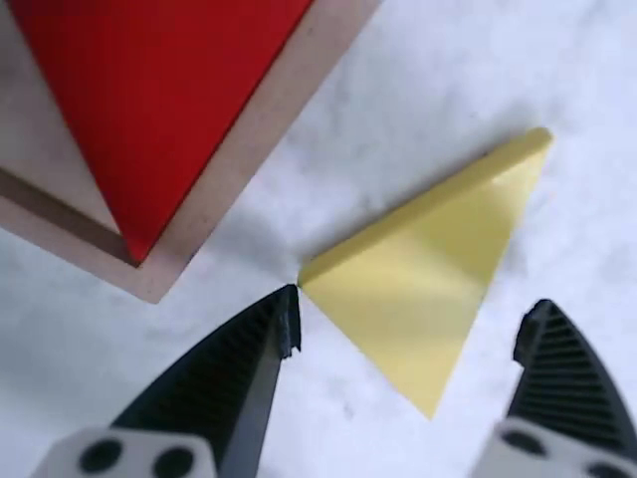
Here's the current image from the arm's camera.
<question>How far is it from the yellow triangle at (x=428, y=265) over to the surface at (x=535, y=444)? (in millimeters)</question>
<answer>~47 millimeters</answer>
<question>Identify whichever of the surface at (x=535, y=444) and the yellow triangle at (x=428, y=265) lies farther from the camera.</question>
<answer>the yellow triangle at (x=428, y=265)</answer>
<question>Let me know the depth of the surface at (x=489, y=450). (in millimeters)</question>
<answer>~72 millimeters</answer>
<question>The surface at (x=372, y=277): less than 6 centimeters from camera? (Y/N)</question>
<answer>N</answer>
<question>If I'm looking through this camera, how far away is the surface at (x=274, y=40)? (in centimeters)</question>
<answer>~8.4 centimeters</answer>
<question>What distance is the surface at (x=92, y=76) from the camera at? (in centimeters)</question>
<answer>~9.0 centimeters</answer>
